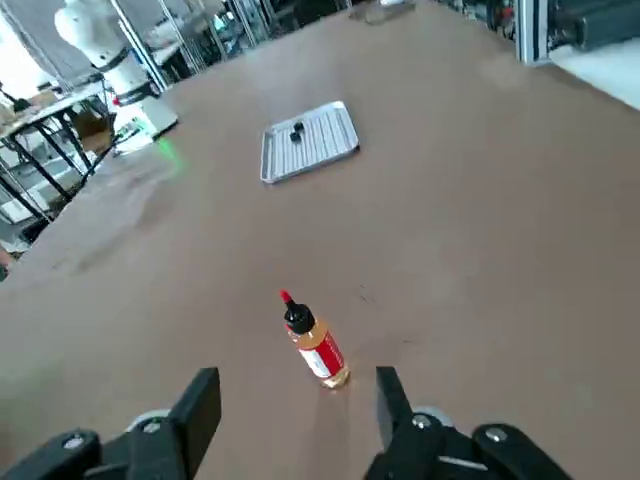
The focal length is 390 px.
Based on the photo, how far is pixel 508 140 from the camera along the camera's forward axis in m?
0.578

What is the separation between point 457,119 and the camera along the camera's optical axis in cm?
67.3

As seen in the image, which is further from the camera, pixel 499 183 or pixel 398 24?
pixel 398 24

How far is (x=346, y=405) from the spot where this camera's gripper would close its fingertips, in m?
0.229

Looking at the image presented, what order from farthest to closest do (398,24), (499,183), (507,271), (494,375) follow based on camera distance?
(398,24) > (499,183) > (507,271) > (494,375)

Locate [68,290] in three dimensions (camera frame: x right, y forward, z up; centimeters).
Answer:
(-46.7, 70.9, -9.0)

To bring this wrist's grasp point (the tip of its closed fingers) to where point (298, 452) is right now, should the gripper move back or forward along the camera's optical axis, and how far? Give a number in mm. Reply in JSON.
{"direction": "forward", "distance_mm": 187}

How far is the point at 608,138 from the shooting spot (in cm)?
50.4

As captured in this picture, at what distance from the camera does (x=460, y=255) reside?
448 mm

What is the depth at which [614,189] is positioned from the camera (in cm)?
43.8

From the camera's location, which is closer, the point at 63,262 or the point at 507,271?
the point at 507,271

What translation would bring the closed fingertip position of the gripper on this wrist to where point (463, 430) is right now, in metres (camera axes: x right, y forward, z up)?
(0.123, 0.154, -0.098)

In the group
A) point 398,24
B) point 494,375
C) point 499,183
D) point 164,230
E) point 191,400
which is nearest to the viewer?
point 191,400

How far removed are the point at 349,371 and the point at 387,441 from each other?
277 mm

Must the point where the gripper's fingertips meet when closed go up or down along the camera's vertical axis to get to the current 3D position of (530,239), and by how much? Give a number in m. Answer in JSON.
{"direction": "up", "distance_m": 0.057}

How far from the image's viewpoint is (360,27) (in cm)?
137.6

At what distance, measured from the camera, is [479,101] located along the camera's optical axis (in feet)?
2.276

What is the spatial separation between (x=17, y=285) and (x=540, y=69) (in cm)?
111.6

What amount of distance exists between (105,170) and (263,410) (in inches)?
42.80

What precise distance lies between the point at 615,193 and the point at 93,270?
0.828 meters

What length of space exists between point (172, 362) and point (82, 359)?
0.555 feet

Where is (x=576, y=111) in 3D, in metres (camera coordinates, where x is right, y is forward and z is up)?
(0.379, 0.570, 0.193)

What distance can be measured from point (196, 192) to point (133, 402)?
48.1 cm

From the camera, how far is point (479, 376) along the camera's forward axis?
0.337 metres

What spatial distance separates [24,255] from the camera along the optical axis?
912mm

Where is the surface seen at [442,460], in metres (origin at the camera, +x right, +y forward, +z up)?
(0.028, 0.090, -0.051)

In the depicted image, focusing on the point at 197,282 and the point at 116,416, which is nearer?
the point at 116,416
